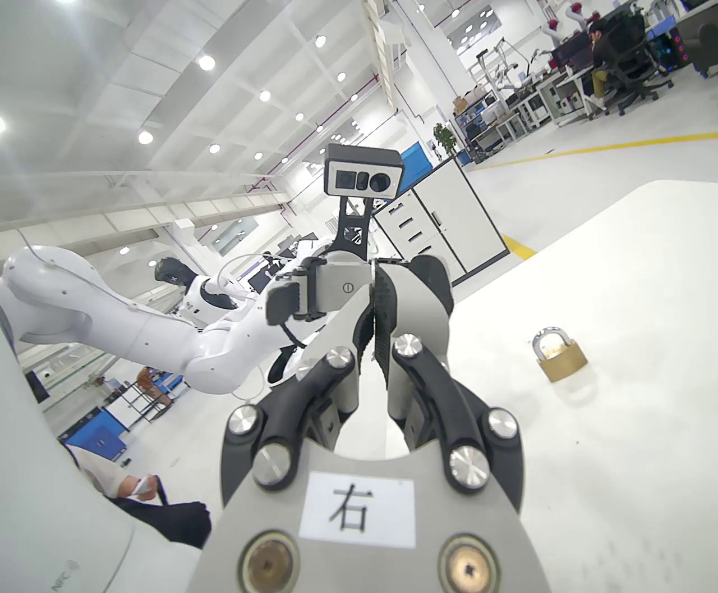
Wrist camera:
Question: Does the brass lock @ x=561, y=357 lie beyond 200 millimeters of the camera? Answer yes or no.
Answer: yes

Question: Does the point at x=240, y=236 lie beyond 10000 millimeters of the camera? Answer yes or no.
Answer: no

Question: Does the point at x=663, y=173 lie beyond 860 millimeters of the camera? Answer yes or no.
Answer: yes

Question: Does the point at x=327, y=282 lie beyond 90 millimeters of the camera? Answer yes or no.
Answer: yes

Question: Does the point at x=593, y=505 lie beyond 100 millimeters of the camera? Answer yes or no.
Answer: yes

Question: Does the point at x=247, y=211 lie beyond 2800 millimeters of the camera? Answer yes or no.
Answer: yes

